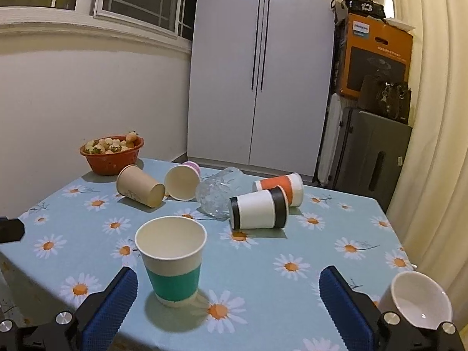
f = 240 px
- Find the true width of the brown cup @ x=134, y=183. I need it in centimetres. Answer in JSON.
- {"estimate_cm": 5.8}
- depth from camera for the brown cup @ x=134, y=183
I need it in centimetres. Answer in JSON.
- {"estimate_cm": 43.6}
